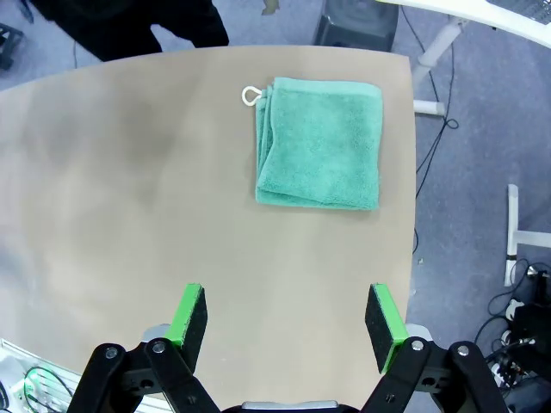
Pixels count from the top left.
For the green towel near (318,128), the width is 17.1cm.
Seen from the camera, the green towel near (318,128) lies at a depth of 41.9cm.
